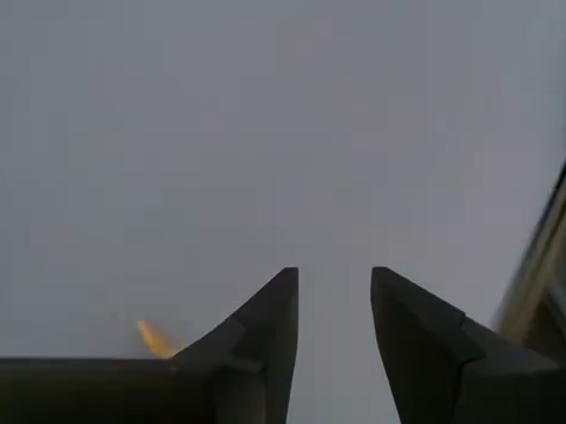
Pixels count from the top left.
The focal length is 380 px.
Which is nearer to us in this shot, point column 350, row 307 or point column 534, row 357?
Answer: Point column 534, row 357
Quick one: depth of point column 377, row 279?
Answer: 9.8 cm
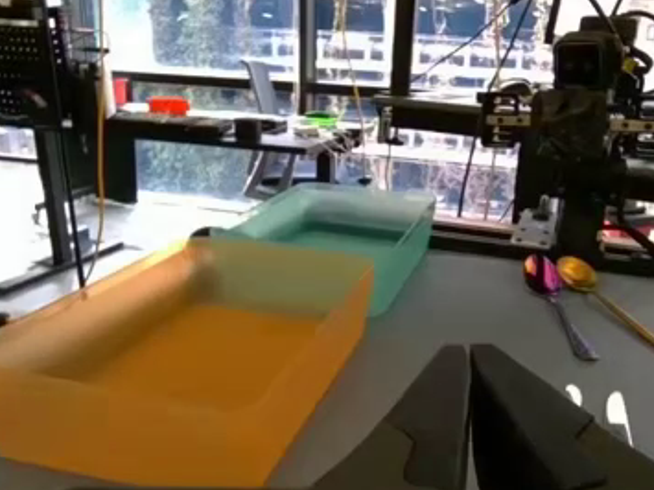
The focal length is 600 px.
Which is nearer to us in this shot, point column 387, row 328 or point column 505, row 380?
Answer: Point column 505, row 380
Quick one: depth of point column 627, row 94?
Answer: 60.6 cm
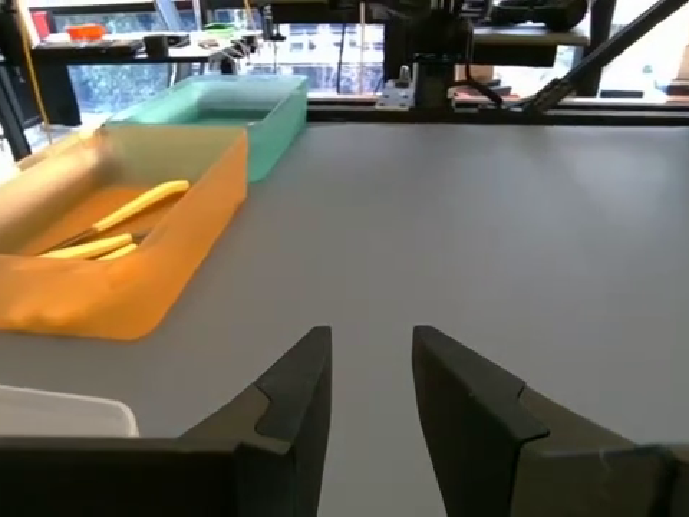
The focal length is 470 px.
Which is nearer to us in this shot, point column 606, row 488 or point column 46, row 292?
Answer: Point column 606, row 488
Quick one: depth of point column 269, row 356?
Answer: 28.8 cm
